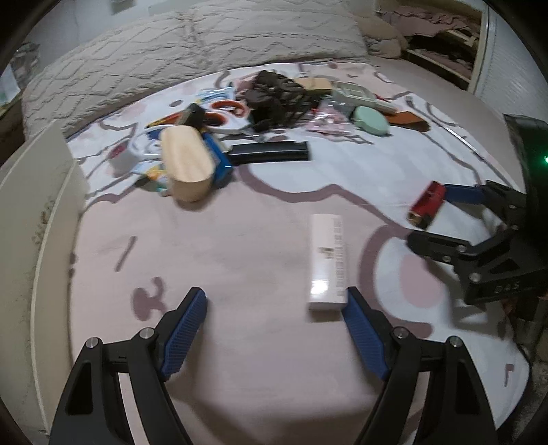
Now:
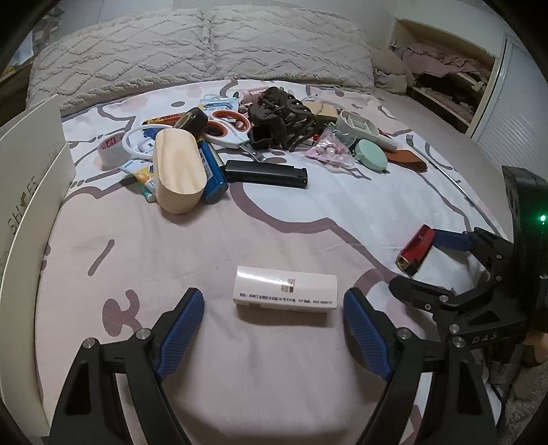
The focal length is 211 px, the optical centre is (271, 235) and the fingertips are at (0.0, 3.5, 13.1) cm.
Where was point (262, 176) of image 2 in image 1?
[266, 155]
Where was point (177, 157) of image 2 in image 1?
[183, 151]
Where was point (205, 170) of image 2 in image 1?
[212, 158]
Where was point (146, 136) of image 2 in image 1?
[150, 138]
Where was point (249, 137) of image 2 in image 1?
[250, 121]
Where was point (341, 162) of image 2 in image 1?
[342, 131]
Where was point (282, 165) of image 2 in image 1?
[283, 141]
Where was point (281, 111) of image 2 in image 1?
[274, 91]
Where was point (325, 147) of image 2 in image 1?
[324, 118]
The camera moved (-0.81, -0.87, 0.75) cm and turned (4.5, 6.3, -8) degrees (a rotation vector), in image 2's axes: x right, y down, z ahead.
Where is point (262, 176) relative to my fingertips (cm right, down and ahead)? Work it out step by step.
Same point in image 1: (266, 155)
Lens distortion: too large to triangulate
Depth ≈ 18.3 cm
Right of the camera ≈ -0.8 cm
Down from the camera ≈ -5.3 cm
Offset = (right, down, depth) - fingertips = (-0.8, -5.3, 18.3) - (0.0, 3.5, 13.1) = (-0.8, -8.8, 5.2) cm
Would closing now pinch that exact spot? no
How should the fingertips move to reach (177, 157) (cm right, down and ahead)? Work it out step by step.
Same point in image 1: (183, 151)
Lens distortion: too large to triangulate
Depth ≈ 14.8 cm
Right of the camera ≈ -7.5 cm
Down from the camera ≈ -6.2 cm
Offset = (right, down, depth) - fingertips = (-7.5, -6.2, 14.8) - (0.0, 3.5, 13.1) = (-7.5, -9.7, 1.7) cm
Would closing now pinch that exact spot? no
